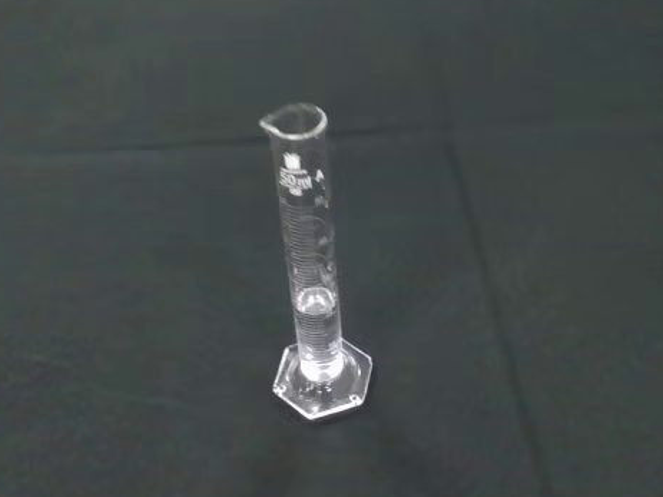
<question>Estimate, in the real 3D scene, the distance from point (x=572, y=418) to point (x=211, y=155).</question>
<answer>356 millimeters.</answer>
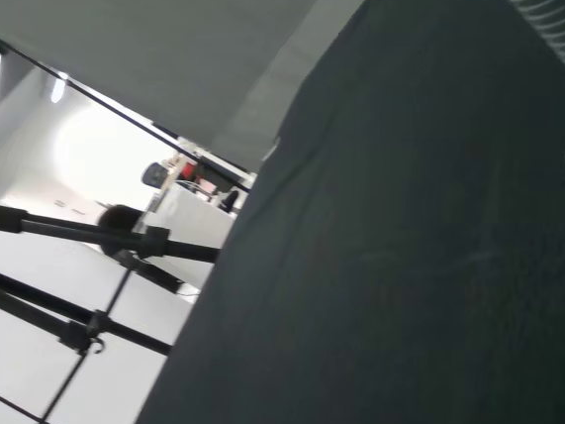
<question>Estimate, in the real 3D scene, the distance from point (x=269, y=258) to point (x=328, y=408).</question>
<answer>237 millimeters.</answer>
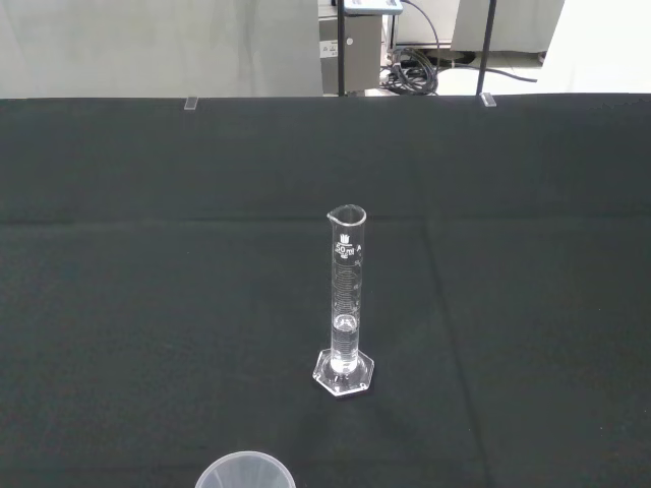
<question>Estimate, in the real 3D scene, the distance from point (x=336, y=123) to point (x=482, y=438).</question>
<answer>581 millimeters.</answer>
